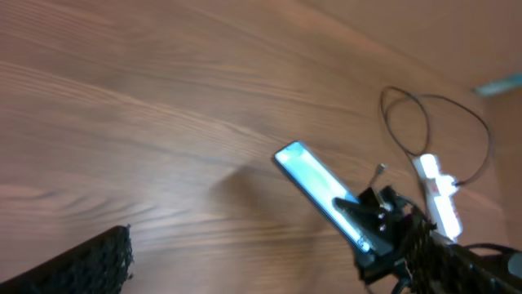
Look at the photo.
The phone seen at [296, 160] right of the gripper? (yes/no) Yes.
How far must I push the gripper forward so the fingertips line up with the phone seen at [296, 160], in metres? 0.223 m.
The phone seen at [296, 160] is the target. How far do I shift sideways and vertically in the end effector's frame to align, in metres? Right: 0.044 m and down: 0.090 m.
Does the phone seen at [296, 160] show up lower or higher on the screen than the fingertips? Higher.
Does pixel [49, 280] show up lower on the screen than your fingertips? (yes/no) Yes.
